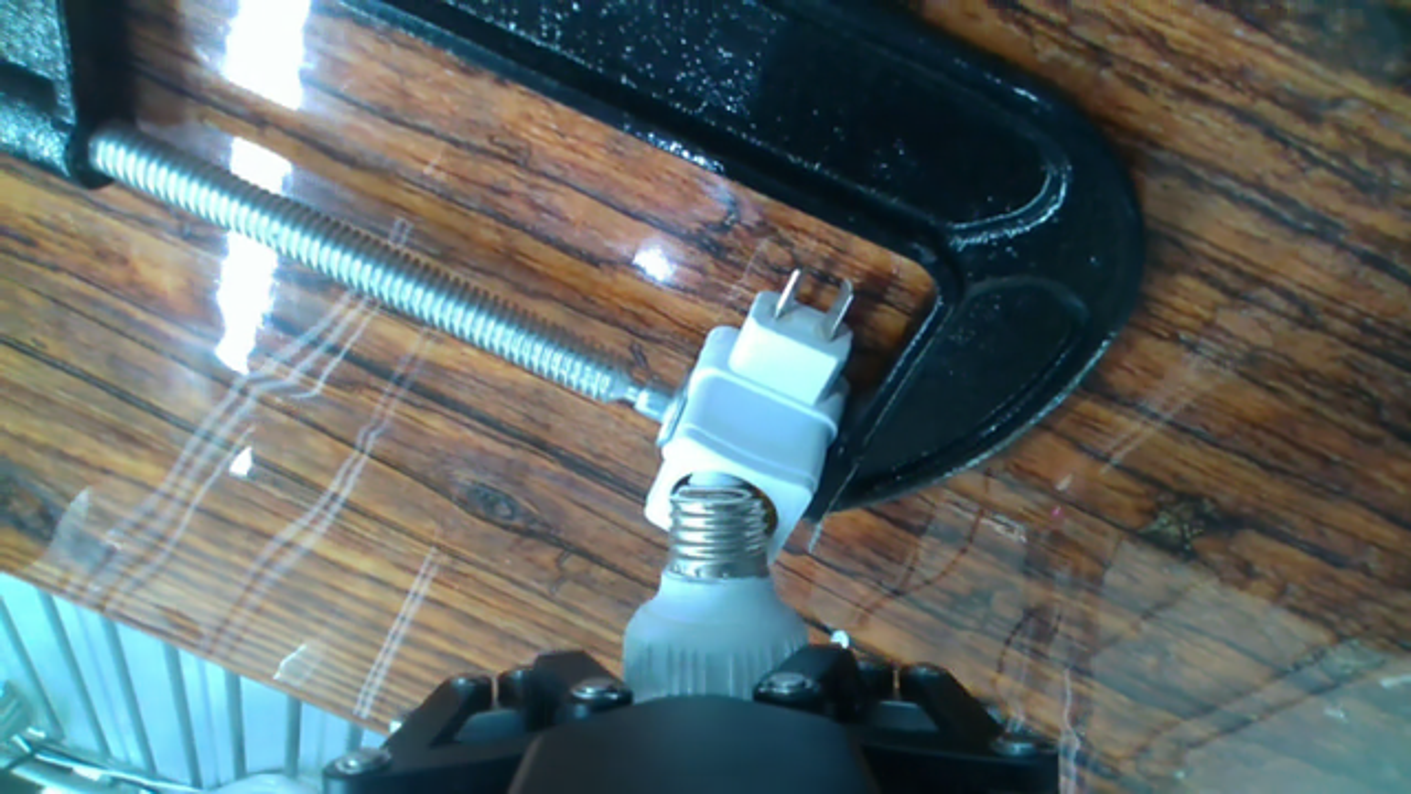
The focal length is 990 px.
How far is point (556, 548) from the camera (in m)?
0.390
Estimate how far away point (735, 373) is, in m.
0.265
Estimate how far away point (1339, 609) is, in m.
0.289
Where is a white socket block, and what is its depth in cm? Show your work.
Location: (752, 431)
Endpoints: (683, 398), (824, 447)
Size in the image = sqrt((824 - 683)^2 + (447 - 398)^2) = 149 px
Real size: about 3.9 cm
Distance = focal length * real size / size in the image = 990 * 3.9 / 149 = 25.9 cm
